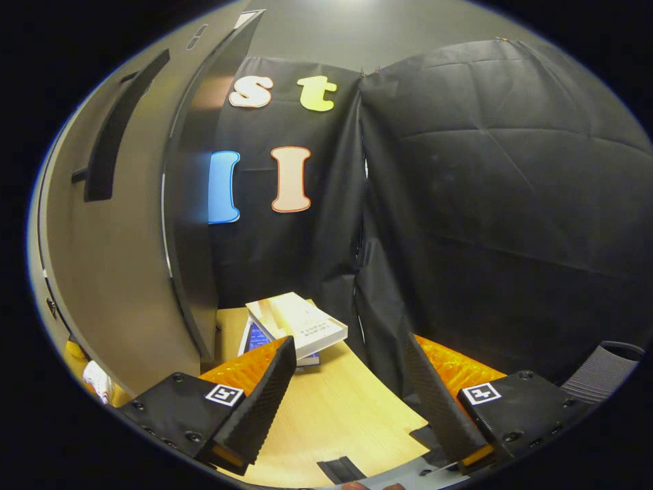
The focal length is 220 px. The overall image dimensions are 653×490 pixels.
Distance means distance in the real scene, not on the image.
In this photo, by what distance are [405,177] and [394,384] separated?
1035mm

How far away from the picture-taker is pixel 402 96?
1.948 feet

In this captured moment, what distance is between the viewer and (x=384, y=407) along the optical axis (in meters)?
0.340

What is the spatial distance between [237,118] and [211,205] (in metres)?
0.391

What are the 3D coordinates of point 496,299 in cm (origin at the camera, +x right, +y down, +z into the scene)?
(46.2, 17.1, 43.8)

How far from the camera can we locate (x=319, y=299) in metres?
0.964

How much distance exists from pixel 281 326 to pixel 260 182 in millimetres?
568

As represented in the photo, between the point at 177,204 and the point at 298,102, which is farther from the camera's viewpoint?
the point at 298,102

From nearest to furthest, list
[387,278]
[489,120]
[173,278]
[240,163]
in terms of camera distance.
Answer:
[173,278] < [489,120] < [240,163] < [387,278]

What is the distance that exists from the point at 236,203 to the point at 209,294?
39.3cm

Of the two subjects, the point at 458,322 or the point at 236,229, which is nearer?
the point at 458,322

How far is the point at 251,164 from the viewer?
28.00 inches

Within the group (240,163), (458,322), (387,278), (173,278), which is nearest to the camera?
(173,278)

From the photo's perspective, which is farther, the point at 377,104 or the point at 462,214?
the point at 377,104

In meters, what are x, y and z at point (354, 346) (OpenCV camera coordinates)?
(0.120, 0.550, 0.917)

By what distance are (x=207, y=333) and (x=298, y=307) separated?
290mm

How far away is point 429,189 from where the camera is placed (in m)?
0.594

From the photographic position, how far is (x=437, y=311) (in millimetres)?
623

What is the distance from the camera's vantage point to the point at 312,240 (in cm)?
92.7

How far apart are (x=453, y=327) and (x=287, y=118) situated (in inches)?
42.51

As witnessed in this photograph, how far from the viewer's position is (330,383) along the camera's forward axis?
427 mm

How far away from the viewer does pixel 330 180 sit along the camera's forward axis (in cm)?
89.3

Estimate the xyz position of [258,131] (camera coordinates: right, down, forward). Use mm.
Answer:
(-273, -493, 693)
